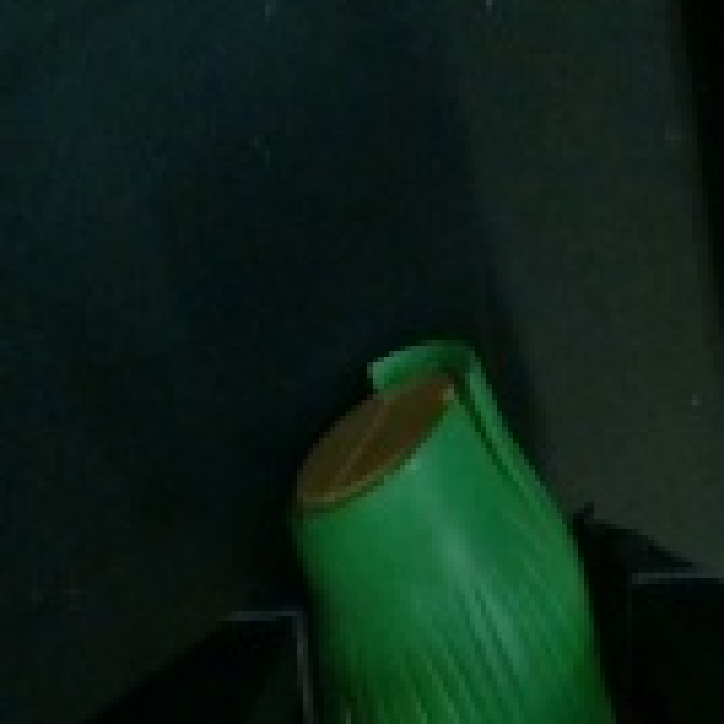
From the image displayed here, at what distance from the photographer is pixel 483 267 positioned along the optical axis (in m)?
0.146

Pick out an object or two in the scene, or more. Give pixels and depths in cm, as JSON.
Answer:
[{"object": "dark table", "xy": [67, 126], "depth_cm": 13.4}, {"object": "corn", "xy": [461, 656], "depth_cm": 11.0}]

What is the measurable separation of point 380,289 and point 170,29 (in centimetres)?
4.4

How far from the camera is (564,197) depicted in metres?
0.143

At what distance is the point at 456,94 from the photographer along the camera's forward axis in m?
0.137

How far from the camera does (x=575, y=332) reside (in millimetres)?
151

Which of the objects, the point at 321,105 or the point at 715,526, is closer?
the point at 321,105

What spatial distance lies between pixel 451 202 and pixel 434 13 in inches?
0.89

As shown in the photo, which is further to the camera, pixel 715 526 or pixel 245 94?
pixel 715 526

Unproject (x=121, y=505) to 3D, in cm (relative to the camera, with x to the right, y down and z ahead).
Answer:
(-4.2, 1.9, 15.2)

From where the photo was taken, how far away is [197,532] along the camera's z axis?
155 millimetres

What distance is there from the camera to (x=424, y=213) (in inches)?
5.59

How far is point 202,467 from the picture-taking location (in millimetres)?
151

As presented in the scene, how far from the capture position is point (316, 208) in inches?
5.53

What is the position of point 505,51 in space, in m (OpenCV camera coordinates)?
(0.023, -0.037, 0.136)
